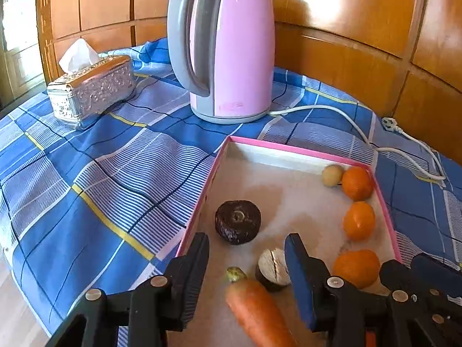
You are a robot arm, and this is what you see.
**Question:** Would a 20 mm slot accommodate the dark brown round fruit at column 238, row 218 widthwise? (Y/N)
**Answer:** N.

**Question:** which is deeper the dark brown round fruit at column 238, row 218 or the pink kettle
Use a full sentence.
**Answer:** Out of the dark brown round fruit at column 238, row 218 and the pink kettle, the one further from the camera is the pink kettle.

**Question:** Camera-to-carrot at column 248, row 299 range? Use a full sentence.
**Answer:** The distance from the camera to the carrot at column 248, row 299 comes out to 134 mm.

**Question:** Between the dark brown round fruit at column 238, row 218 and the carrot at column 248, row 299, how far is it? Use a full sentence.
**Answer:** From the carrot at column 248, row 299 to the dark brown round fruit at column 238, row 218 it is 72 mm.

